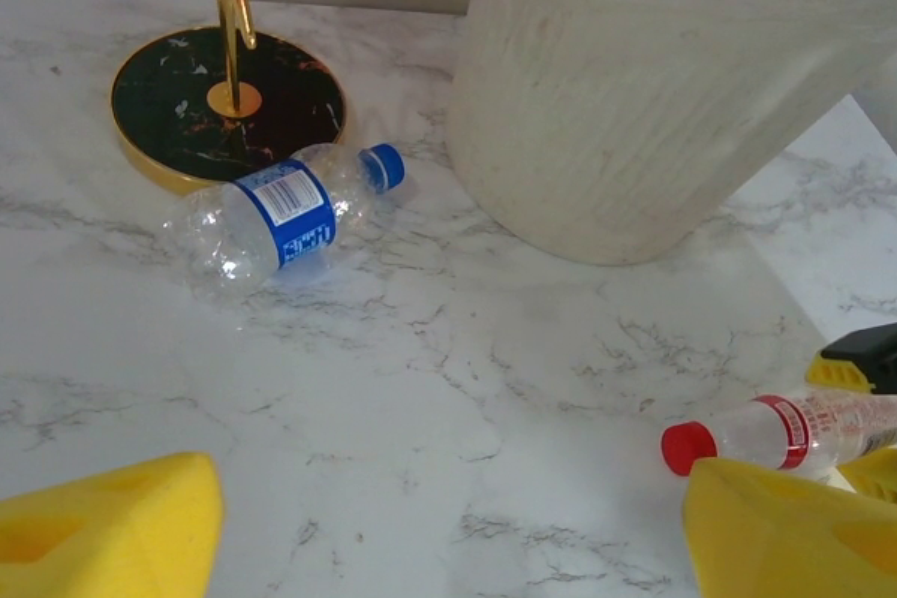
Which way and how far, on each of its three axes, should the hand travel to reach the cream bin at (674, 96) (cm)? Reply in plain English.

11.1 cm to the right, 1.8 cm up and 24.4 cm forward, relative to the hand.

